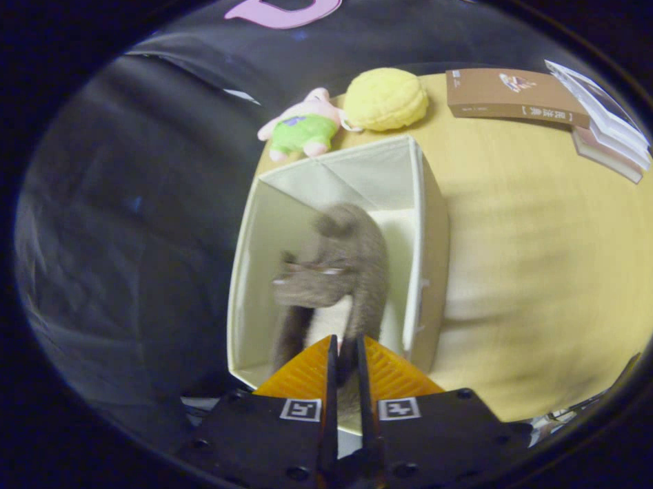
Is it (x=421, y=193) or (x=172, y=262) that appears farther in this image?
(x=172, y=262)

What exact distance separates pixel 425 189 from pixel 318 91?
55.2 centimetres

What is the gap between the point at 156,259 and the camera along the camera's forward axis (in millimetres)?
521

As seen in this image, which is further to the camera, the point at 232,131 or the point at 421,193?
the point at 232,131

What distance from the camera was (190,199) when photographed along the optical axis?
62.2 centimetres

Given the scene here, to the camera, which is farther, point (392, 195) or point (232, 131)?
point (232, 131)

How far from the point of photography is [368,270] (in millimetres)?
154

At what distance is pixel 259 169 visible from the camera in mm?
615

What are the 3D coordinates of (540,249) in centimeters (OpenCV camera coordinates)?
(27.0, 0.4, 19.3)

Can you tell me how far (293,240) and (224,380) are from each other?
75.2 centimetres

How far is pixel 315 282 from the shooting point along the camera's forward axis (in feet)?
0.521

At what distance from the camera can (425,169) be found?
15.4 centimetres

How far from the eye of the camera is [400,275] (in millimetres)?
291

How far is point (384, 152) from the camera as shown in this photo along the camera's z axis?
6.85 inches

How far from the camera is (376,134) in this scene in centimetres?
39.8

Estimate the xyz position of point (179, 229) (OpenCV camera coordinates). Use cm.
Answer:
(-45.4, -5.9, 59.3)

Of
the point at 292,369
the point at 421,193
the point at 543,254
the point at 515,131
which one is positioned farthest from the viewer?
the point at 515,131

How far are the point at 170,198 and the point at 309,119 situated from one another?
489mm

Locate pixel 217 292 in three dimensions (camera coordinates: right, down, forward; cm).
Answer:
(-36.6, 17.6, 67.9)

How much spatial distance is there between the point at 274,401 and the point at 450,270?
270 millimetres

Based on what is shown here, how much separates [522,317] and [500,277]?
0.227ft

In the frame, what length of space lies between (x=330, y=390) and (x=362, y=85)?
47.5cm

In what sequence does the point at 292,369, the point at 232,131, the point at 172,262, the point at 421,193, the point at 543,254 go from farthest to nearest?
the point at 232,131, the point at 172,262, the point at 543,254, the point at 421,193, the point at 292,369
